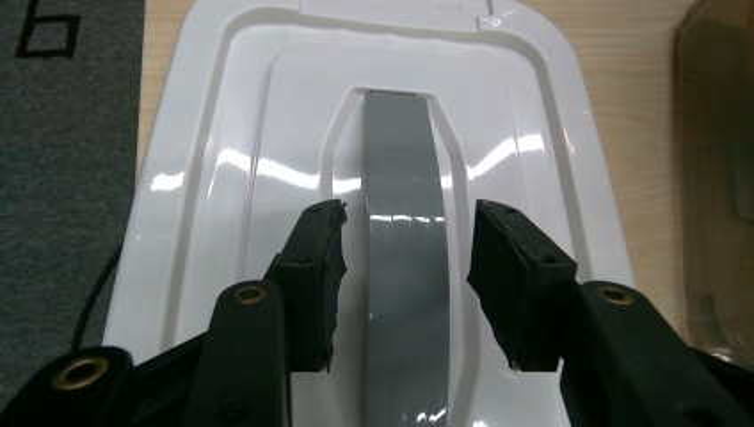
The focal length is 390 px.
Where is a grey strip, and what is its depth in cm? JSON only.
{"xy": [409, 298], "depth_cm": 11.5}
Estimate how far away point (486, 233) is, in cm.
9.5
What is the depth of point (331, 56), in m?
0.163
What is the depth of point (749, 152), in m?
0.173
